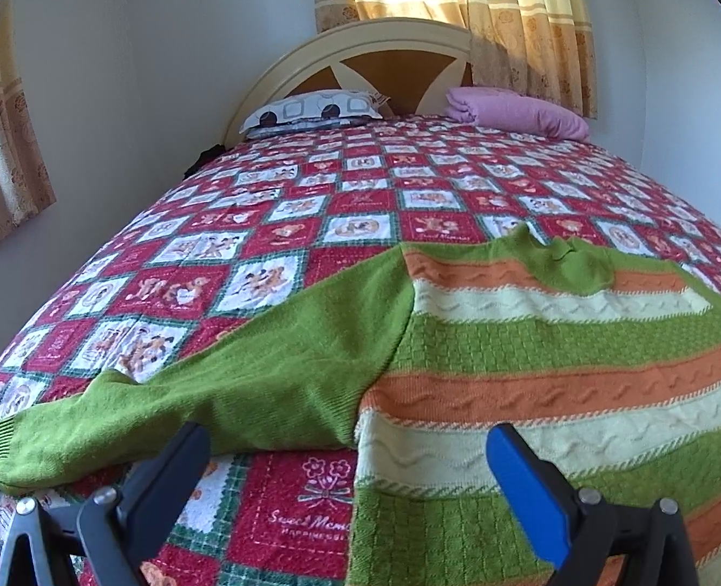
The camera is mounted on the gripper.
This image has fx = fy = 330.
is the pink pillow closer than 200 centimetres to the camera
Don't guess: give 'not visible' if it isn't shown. Yes.
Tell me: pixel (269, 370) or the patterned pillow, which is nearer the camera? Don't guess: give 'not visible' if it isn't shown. pixel (269, 370)
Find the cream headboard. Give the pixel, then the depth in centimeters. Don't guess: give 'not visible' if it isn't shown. (371, 53), 132.3 centimetres
